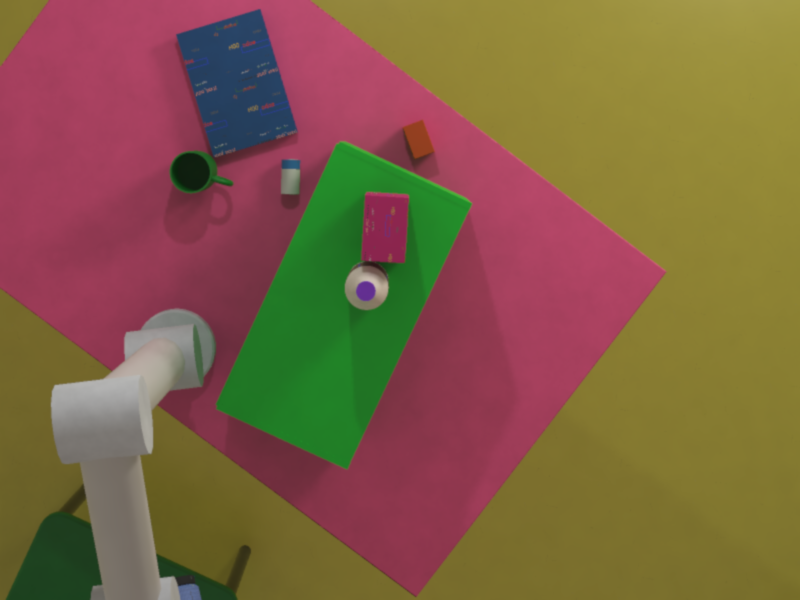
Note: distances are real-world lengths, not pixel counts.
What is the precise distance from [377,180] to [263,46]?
1.387 ft

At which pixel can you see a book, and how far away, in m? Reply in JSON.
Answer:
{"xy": [237, 83], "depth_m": 3.335}

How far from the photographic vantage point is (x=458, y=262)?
11.111 feet

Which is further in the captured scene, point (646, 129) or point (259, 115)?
point (646, 129)

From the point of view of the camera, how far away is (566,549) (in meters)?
4.325

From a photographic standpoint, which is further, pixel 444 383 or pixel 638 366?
pixel 638 366

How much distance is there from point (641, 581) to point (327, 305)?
1.559 m

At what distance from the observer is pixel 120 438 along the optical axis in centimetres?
249.9

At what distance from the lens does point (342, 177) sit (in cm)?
305.8

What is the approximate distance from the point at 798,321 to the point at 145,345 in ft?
5.837

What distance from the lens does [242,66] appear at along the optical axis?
333.2cm

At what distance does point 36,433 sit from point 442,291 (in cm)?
132.2

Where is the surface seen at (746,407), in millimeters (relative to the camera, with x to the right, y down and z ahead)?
(788, 244, 4297)

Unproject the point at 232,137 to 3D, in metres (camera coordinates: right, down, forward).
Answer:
(-0.296, -0.287, 3.343)

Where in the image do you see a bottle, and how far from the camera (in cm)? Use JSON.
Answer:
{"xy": [367, 285], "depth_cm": 287.5}

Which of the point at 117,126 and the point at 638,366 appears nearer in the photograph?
the point at 117,126

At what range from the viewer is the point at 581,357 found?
3.401 m

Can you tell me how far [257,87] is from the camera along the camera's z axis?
3.335 meters

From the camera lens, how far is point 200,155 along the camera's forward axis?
3.267m
